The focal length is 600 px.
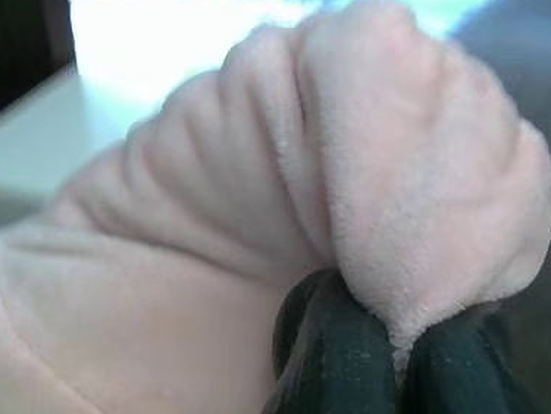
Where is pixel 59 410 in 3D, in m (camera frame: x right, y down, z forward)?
(-0.037, 0.035, 0.103)

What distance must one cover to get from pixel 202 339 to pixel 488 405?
0.201 ft

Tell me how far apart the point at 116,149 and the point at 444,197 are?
0.076m

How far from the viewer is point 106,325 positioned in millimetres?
112

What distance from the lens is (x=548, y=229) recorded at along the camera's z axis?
0.094 metres

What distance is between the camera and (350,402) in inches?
2.30

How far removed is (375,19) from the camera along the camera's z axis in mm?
91

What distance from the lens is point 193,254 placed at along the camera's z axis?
116 millimetres

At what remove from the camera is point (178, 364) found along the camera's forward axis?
0.106 meters

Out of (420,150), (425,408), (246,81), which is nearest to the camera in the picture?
(425,408)

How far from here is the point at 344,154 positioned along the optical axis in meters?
0.084

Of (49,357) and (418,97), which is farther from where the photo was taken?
(49,357)

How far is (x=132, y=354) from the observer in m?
0.108

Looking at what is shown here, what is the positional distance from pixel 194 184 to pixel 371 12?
4.4 centimetres

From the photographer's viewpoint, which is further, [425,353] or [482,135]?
[482,135]

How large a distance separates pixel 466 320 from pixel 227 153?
5.5 cm

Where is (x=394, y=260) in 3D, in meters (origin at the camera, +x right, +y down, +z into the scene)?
(0.015, 0.007, 0.075)

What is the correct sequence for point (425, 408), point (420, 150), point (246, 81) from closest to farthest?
point (425, 408) < point (420, 150) < point (246, 81)

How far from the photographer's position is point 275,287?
0.108 m

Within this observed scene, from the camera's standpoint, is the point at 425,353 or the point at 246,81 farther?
the point at 246,81

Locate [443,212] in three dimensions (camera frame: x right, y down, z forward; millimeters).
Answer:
(22, 1, 78)

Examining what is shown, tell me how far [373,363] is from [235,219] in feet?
0.171

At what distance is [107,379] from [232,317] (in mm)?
24
